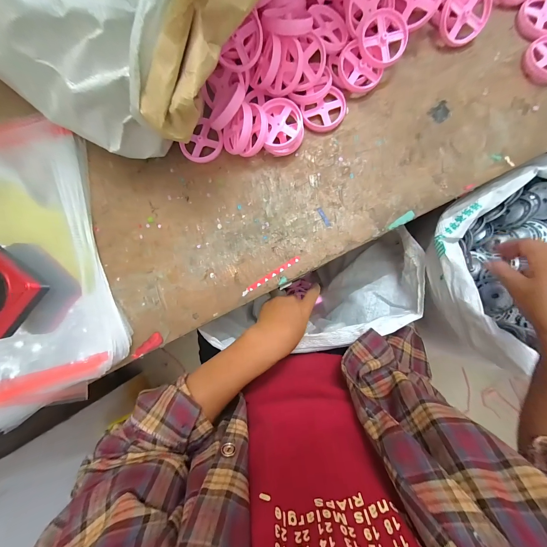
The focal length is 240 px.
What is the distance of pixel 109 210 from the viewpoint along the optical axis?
354 mm

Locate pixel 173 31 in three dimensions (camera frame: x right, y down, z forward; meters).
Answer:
(-0.083, -0.201, 0.196)

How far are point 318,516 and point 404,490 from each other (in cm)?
6.9

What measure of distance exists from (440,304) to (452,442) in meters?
0.248

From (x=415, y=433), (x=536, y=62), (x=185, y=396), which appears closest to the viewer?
(x=415, y=433)

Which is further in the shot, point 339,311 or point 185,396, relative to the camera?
point 339,311

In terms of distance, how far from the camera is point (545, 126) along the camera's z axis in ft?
1.100

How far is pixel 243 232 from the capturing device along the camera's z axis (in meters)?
0.341

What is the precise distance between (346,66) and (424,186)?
0.203m

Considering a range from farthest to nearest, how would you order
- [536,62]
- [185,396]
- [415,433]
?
[536,62], [185,396], [415,433]

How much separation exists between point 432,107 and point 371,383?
39.8 centimetres

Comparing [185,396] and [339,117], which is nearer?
[185,396]

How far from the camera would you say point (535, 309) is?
287 mm

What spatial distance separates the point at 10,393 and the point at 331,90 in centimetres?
63.5

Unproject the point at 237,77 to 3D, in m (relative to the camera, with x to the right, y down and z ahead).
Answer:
(-0.049, -0.269, 0.324)

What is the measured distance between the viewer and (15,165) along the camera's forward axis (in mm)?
420

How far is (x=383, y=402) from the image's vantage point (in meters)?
0.283

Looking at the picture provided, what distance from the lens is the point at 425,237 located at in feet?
1.316

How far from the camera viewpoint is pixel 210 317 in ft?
1.099

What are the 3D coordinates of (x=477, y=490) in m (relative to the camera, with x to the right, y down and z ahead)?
(0.146, 0.155, 0.169)

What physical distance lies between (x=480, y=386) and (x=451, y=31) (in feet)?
3.854

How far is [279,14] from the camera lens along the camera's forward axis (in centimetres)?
29.6
